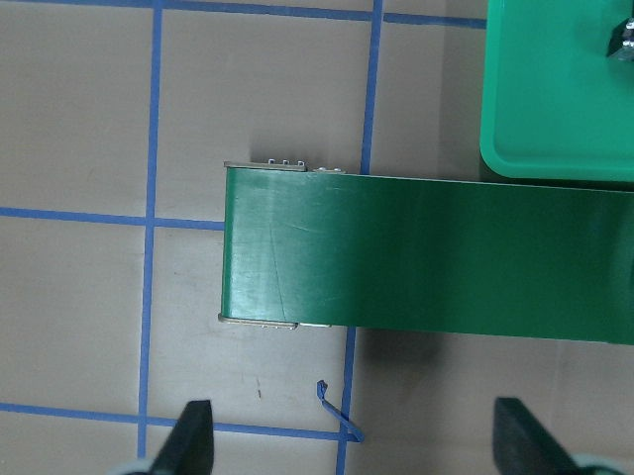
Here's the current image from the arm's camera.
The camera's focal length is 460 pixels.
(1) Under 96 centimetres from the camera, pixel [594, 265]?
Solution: yes
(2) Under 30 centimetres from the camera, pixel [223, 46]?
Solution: no
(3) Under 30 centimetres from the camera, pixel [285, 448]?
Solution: no
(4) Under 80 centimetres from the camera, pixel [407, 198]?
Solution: yes
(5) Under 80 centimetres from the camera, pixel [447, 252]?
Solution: yes
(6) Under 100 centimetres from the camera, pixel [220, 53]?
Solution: yes
